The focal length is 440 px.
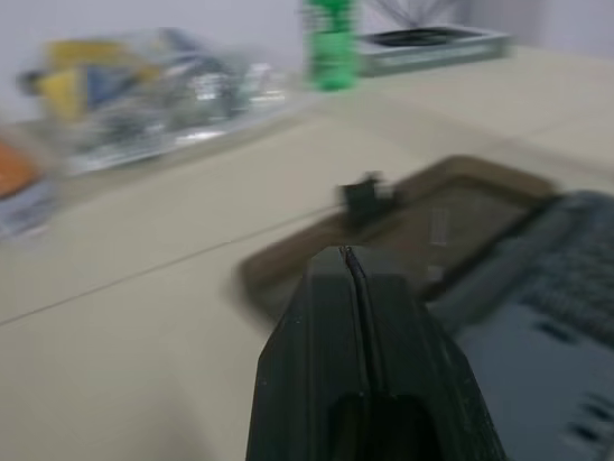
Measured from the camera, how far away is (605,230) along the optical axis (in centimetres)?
23.5

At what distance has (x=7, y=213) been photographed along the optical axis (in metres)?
0.278

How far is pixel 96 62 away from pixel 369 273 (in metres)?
0.480

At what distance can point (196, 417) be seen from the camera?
0.562 ft

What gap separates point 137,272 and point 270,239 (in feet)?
0.266

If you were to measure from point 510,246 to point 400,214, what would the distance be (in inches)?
2.84

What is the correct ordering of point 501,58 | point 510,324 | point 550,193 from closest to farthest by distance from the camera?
point 510,324
point 550,193
point 501,58

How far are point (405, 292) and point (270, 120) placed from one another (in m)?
0.372

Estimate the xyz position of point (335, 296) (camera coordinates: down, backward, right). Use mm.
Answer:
(11, -70, 4)

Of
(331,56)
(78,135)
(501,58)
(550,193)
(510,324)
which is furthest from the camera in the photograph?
(501,58)

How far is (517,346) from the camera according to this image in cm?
17.6

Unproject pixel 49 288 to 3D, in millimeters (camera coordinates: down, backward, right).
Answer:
(33, -248, -147)

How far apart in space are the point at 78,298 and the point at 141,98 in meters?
0.199

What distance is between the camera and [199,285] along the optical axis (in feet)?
0.793

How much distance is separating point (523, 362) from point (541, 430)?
0.093 feet

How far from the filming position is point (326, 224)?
0.279 metres

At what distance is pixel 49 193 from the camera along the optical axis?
0.309 meters

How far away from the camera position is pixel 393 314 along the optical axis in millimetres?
68

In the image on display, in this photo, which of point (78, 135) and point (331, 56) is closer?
point (78, 135)

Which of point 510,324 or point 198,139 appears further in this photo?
point 198,139

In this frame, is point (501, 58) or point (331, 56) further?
point (501, 58)

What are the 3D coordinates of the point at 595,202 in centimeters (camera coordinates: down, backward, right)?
(-1.7, -25.9, 17.0)

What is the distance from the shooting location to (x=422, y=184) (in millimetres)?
314
